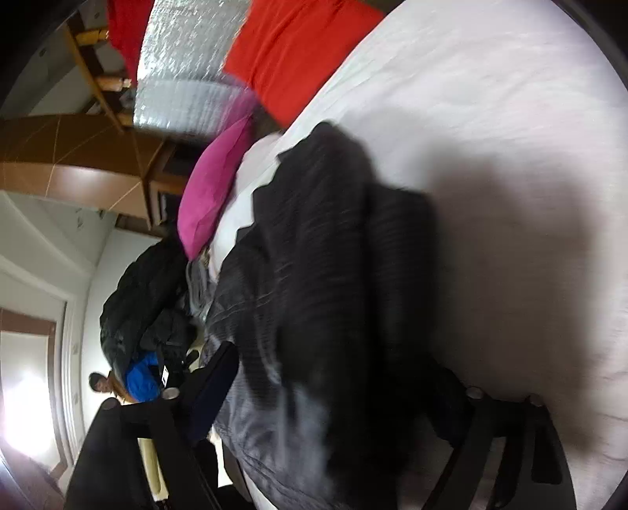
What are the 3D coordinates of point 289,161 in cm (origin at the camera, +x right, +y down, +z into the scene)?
(-2.5, -10.1, 19.5)

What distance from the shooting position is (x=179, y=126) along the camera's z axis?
734 mm

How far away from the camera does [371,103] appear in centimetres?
18.8

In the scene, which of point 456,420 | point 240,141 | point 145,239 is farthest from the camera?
point 145,239

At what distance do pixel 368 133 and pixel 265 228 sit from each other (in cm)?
12.1

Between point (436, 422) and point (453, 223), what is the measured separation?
0.291ft

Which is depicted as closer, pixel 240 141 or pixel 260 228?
pixel 260 228

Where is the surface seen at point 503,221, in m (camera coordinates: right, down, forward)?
(0.078, -0.023, 0.078)

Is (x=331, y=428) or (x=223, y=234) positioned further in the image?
(x=223, y=234)

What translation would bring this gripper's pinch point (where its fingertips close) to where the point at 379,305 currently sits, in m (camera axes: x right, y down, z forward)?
(0.024, -0.024, -0.032)

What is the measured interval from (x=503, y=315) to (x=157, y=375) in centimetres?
113.1

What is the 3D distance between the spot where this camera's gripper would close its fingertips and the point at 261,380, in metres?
0.05

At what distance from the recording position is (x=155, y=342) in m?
0.74

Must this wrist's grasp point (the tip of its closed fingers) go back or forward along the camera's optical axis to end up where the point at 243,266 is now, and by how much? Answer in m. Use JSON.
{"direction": "forward", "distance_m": 0.057}

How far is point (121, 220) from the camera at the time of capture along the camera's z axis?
3.54 m

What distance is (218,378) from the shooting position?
0.285 ft

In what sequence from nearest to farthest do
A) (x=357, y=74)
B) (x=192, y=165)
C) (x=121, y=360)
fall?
(x=357, y=74) → (x=121, y=360) → (x=192, y=165)

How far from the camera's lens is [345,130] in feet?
0.72

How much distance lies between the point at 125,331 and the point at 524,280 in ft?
3.49

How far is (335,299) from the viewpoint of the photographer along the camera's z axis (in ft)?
0.32

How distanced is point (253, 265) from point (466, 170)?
0.16 m

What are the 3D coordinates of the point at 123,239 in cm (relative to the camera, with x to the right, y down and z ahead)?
(-381.6, -71.1, 353.4)

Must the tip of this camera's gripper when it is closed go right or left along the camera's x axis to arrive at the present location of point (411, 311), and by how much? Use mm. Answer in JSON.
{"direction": "right", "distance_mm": 37}

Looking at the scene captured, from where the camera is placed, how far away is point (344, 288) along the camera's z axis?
0.322 feet

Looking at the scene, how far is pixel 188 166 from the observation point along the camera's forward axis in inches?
33.83

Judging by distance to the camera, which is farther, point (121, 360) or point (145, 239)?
point (145, 239)

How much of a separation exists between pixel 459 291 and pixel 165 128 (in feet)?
3.72
